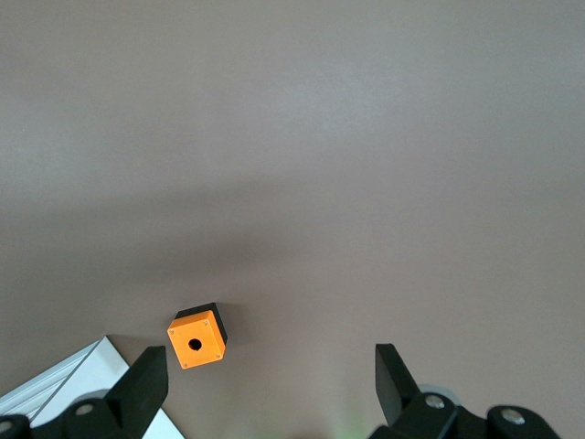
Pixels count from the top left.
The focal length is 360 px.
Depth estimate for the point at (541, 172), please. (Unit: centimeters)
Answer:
59.3 cm.
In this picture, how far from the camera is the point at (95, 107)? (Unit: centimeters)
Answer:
The point at (95, 107) sits about 55.4 cm away.
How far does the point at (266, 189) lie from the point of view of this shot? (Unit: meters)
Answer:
I'd estimate 0.590 m.
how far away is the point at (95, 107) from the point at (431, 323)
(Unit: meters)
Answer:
About 0.686 m.
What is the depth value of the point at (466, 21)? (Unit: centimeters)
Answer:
I'd say 53.8 cm.
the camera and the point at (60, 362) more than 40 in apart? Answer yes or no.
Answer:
no
